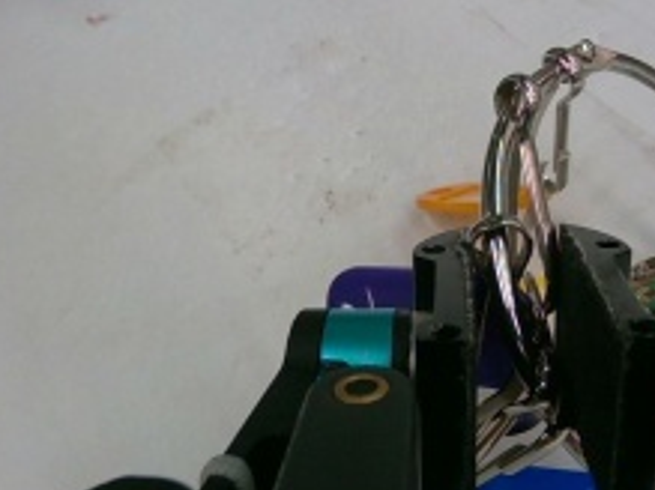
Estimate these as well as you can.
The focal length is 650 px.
> Out of point (x=19, y=91) and point (x=471, y=40), which is closer in? Reply in plain English.
Of point (x=19, y=91) and point (x=471, y=40), the one in front from the camera's view is point (x=471, y=40).
> Using depth, how far is point (x=276, y=309) from point (x=494, y=363)? Reply in plain English.
The distance from point (x=276, y=309) to point (x=494, y=363) is 97 millimetres.
> Can you tell me whether point (x=494, y=363) or point (x=321, y=171) is closer to the camera? Reply in plain English.
The nearer to the camera, of point (x=494, y=363) and point (x=321, y=171), is point (x=494, y=363).
> dist point (x=321, y=171) to point (x=19, y=91)? Reply in plain English.
The straight-line distance between point (x=321, y=171) and point (x=19, y=91) is 146 millimetres.
> Say whether point (x=22, y=389) is located less than 150 millimetres from the camera that shot this. (yes/no)
no
> Tell me the distance from the viewpoint to point (x=611, y=76). Reply in plain English.
The distance from the camera to point (x=611, y=76) is 204 millimetres.
> What's the distance to point (x=276, y=309) from the camera position? Reply in plain English.
From the lens, point (x=276, y=309) is about 195 millimetres away.
